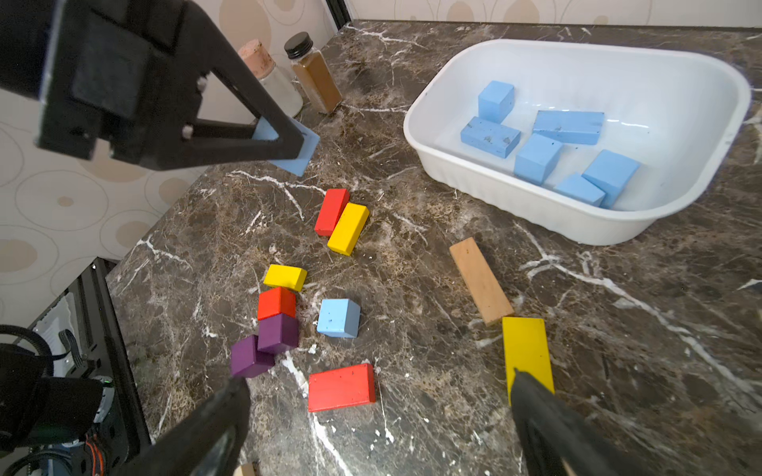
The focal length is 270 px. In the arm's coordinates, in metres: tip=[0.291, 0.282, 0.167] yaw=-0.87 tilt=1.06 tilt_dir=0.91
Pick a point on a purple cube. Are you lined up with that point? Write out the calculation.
Purple cube: at (250, 362)
Where the gripper would land, going straight down: (444, 405)
Offset right in the image ≈ -0.182 m
Offset up in the image ≈ 0.032 m
Image right, in the arm's axes = (cos(yaw), sin(yaw)) = (cos(-0.87), sin(-0.87)) = (0.645, -0.764)
Image up, in the arm's axes = (-sin(yaw), cos(yaw)) = (0.764, 0.645)
Move = offset right × image right + offset up × image up = -0.182 × (0.645, -0.764) + 0.032 × (0.764, 0.645) = (-0.093, 0.160) m
New position = tip + move = (0.291, 0.282) + (-0.093, 0.160) = (0.198, 0.442) m
Distance to move = √((-0.093)² + 0.160²) = 0.185 m
Lined up (within 0.02 m)? 0.185 ≥ 0.02, so no
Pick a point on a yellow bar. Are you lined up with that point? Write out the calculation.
Yellow bar: at (355, 214)
Where the gripper would land, going straight down: (444, 405)
Offset right in the image ≈ -0.083 m
Offset up in the image ≈ 0.187 m
Image right, in the arm's axes = (cos(yaw), sin(yaw)) = (cos(-0.87), sin(-0.87)) = (0.645, -0.764)
Image up, in the arm's axes = (-sin(yaw), cos(yaw)) = (0.764, 0.645)
Move = offset right × image right + offset up × image up = -0.083 × (0.645, -0.764) + 0.187 × (0.764, 0.645) = (0.089, 0.184) m
New position = tip + move = (0.291, 0.282) + (0.089, 0.184) = (0.380, 0.466) m
Distance to move = √(0.089² + 0.184²) = 0.204 m
Lined up (within 0.02 m)? 0.204 ≥ 0.02, so no
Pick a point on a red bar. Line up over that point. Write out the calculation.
Red bar: at (342, 387)
Where the gripper would land, going straight down: (444, 405)
Offset right in the image ≈ -0.086 m
Offset up in the image ≈ 0.013 m
Image right, in the arm's axes = (cos(yaw), sin(yaw)) = (cos(-0.87), sin(-0.87)) = (0.645, -0.764)
Image up, in the arm's axes = (-sin(yaw), cos(yaw)) = (0.764, 0.645)
Move = offset right × image right + offset up × image up = -0.086 × (0.645, -0.764) + 0.013 × (0.764, 0.645) = (-0.046, 0.074) m
New position = tip + move = (0.291, 0.282) + (-0.046, 0.074) = (0.245, 0.356) m
Distance to move = √((-0.046)² + 0.074²) = 0.087 m
Already lined up (within 0.02 m)? 0.087 ≥ 0.02, so no
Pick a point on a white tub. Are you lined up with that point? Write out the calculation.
White tub: at (673, 100)
Where the gripper would land, going straight down: (444, 405)
Offset right in the image ≈ 0.230 m
Offset up in the image ≈ 0.213 m
Image right, in the arm's axes = (cos(yaw), sin(yaw)) = (cos(-0.87), sin(-0.87)) = (0.645, -0.764)
Image up, in the arm's axes = (-sin(yaw), cos(yaw)) = (0.764, 0.645)
Move = offset right × image right + offset up × image up = 0.230 × (0.645, -0.764) + 0.213 × (0.764, 0.645) = (0.311, -0.038) m
New position = tip + move = (0.291, 0.282) + (0.311, -0.038) = (0.602, 0.244) m
Distance to move = √(0.311² + (-0.038)²) = 0.313 m
Lined up (within 0.02 m)? 0.313 ≥ 0.02, so no
